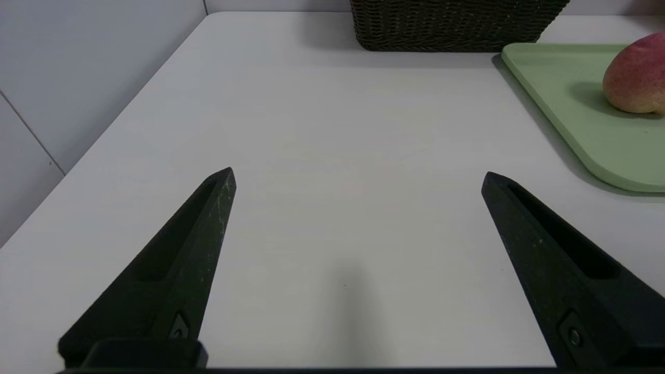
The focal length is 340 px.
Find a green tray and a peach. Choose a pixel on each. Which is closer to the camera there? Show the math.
Green tray: pixel (560, 99), depth ~ 34.4 cm
Peach: pixel (636, 75), depth ~ 29.9 cm
Comparison: 29.9 < 34.4
Closer: peach
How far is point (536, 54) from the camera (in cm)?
42.4
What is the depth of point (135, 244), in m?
0.22
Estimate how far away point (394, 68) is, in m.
0.40
